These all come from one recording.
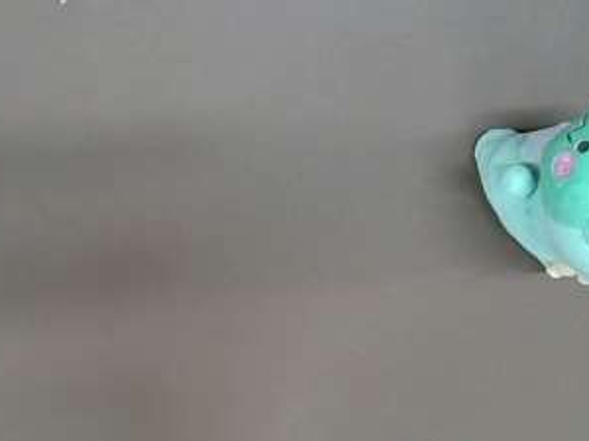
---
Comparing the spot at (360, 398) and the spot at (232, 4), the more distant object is the spot at (360, 398).
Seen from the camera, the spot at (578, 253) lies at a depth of 0.50 meters.
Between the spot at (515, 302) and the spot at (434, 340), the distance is 0.08 meters.
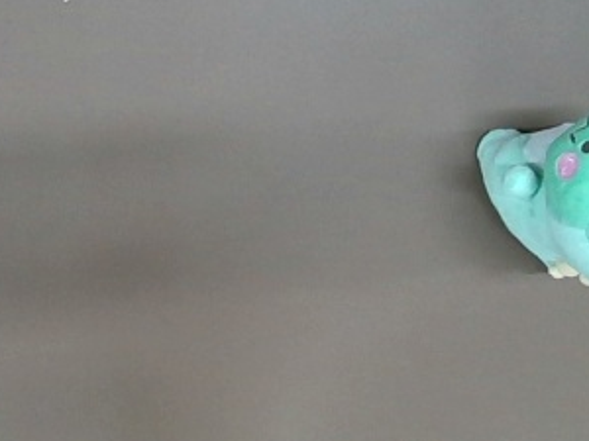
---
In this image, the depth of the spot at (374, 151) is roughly 0.63 meters.
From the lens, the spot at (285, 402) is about 0.69 meters away.
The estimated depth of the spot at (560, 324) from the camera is 0.68 meters.
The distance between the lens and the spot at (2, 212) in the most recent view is 0.62 meters.
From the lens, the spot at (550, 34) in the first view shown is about 0.61 meters away.
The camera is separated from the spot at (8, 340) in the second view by 0.65 meters.
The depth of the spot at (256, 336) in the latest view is 0.67 meters.
